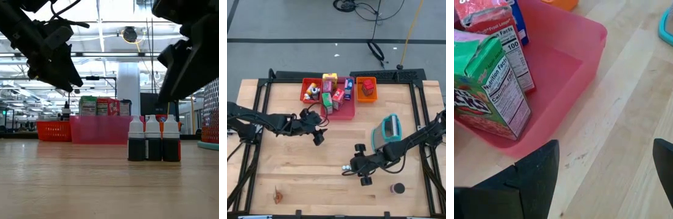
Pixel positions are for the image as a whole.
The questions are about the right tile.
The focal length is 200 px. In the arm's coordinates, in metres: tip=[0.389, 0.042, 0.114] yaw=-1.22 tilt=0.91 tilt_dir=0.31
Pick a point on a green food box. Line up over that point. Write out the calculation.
Green food box: pixel (470, 76)
Going straight down, the gripper lands at: (591, 188)
Gap right in the picture ≈ -0.089 m
Gap up in the picture ≈ 0.048 m
Picture right, in the arm's axes = (cos(yaw), sin(yaw)) = (cos(-1.22), sin(-1.22)) = (0.344, -0.939)
Picture up, in the arm's axes = (-sin(yaw), cos(yaw)) = (0.939, 0.344)
Move = gap right * picture right + gap up * picture up = -0.089 * (0.344, -0.939) + 0.048 * (0.939, 0.344) = (0.014, 0.100) m
Goal = tip + move = (0.389, 0.042) + (0.014, 0.100) = (0.403, 0.142) m
Distance to move = sqrt(0.014^2 + 0.100^2) = 0.101 m
Lined up to begin with (within 0.02 m)? 0.101 >= 0.02, so no
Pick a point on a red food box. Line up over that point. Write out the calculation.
Red food box: pixel (495, 24)
Going straight down, the gripper lands at: (591, 188)
Gap right in the picture ≈ -0.088 m
Gap up in the picture ≈ 0.108 m
Picture right, in the arm's axes = (cos(yaw), sin(yaw)) = (cos(-1.22), sin(-1.22)) = (0.344, -0.939)
Picture up, in the arm's axes = (-sin(yaw), cos(yaw)) = (0.939, 0.344)
Move = gap right * picture right + gap up * picture up = -0.088 * (0.344, -0.939) + 0.108 * (0.939, 0.344) = (0.071, 0.120) m
Goal = tip + move = (0.389, 0.042) + (0.071, 0.120) = (0.460, 0.162) m
Distance to move = sqrt(0.071^2 + 0.120^2) = 0.139 m
Lined up to begin with (within 0.02 m)? 0.139 >= 0.02, so no
